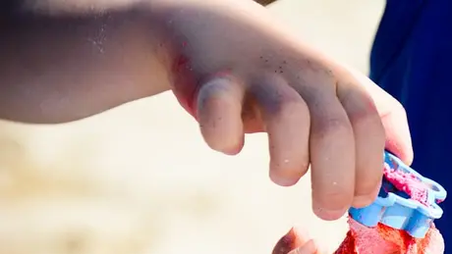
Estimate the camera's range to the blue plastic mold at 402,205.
The depth is 49.4 cm.
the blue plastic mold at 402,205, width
Close to 4.2 cm.
